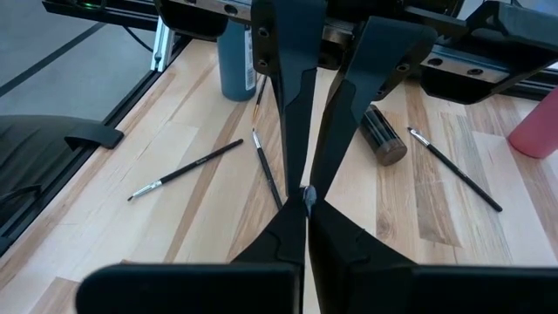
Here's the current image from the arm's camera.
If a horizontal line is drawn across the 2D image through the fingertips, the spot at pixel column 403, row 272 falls below it.
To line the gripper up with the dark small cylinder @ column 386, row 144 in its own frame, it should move 110 millimetres to the right and 42 millimetres down.
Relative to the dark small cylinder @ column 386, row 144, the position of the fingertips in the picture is lower.
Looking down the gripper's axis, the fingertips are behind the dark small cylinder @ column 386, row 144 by 209 millimetres.
